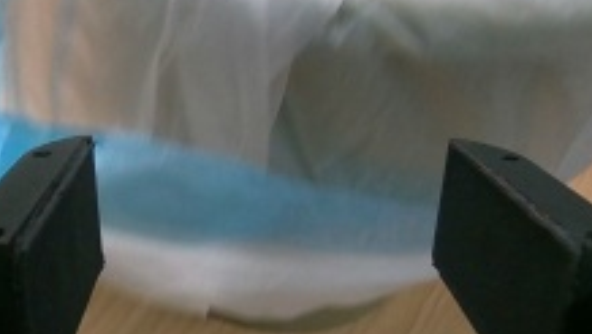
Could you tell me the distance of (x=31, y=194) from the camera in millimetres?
84

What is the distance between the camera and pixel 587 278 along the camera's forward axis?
0.268ft

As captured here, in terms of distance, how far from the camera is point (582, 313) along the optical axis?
8.3cm

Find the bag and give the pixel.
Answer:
[340, 36]

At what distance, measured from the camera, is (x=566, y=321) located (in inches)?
3.30

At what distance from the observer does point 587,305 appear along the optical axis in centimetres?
8.3

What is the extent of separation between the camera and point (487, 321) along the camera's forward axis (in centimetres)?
10.2

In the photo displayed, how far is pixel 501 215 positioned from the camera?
99 millimetres

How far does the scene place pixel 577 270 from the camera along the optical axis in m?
0.081
